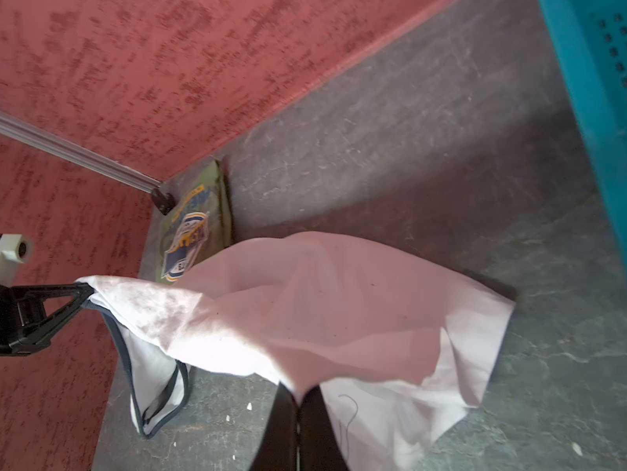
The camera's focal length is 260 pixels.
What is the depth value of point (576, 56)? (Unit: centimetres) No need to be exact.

16 centimetres.

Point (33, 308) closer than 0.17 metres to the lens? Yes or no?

No.

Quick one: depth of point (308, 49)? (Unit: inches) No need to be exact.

17 inches.

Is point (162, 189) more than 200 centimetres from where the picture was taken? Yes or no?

No.

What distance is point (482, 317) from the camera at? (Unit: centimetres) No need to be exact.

23 centimetres.

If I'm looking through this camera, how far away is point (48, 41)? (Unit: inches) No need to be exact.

16 inches.

